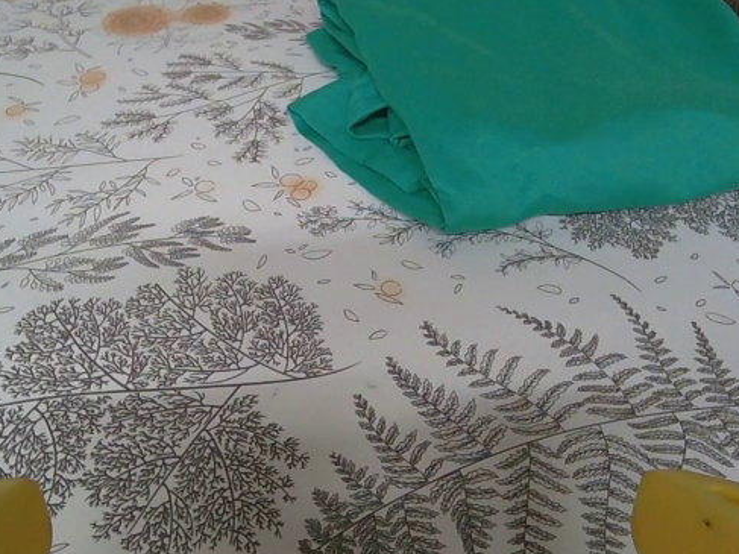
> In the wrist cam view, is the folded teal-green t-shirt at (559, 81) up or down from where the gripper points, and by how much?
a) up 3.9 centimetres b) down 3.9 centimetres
a
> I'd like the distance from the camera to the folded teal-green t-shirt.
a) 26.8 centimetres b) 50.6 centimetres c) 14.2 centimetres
a
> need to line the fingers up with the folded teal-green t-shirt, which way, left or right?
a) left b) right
b
